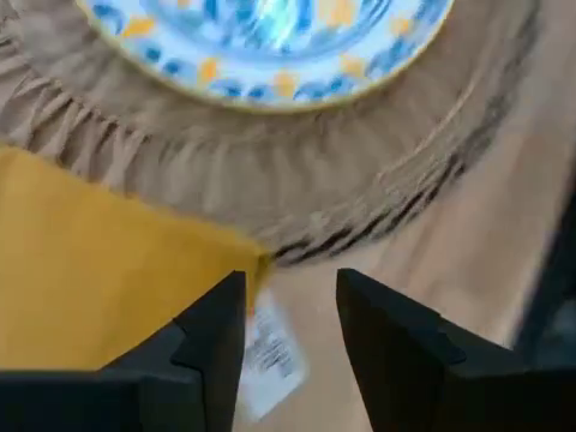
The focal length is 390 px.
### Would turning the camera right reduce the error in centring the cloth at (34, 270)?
No

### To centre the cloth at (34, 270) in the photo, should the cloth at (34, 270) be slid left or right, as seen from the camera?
Right

